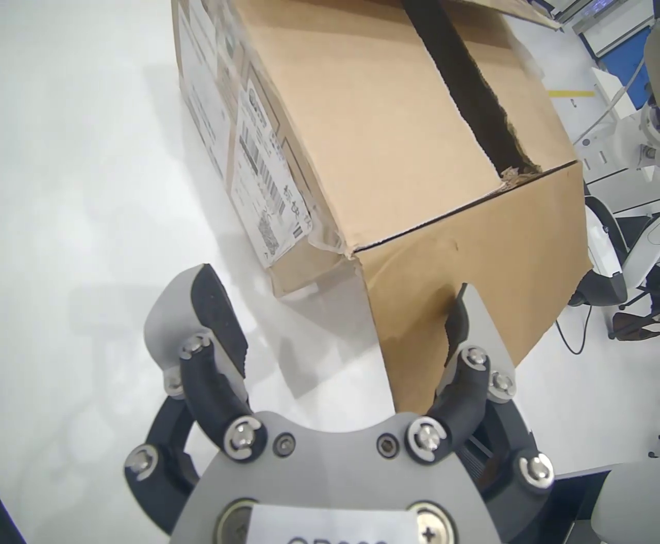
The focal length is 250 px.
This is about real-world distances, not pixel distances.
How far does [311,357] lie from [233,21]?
24.3cm

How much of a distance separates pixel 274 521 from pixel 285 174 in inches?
4.72

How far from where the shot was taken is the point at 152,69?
8.89 inches

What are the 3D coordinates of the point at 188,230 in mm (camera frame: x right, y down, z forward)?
(-131, -38, 216)

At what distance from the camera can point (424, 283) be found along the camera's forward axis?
4.57 inches

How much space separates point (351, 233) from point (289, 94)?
64 millimetres

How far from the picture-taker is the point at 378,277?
0.337ft

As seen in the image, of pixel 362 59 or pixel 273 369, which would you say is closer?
pixel 362 59

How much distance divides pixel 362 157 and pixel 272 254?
103 millimetres

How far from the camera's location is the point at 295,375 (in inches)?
9.20

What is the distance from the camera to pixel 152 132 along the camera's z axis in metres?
0.217

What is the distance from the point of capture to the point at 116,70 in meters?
0.212

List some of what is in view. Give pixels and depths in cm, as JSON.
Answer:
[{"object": "printed label", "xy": [269, 194], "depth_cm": 14.4}]

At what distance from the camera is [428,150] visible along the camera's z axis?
124mm

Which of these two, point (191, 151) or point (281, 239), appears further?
point (191, 151)

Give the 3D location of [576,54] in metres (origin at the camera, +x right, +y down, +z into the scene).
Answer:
(3.864, -3.503, 3.355)

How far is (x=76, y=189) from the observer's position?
18.6cm

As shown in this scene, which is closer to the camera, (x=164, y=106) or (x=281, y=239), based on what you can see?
(x=281, y=239)
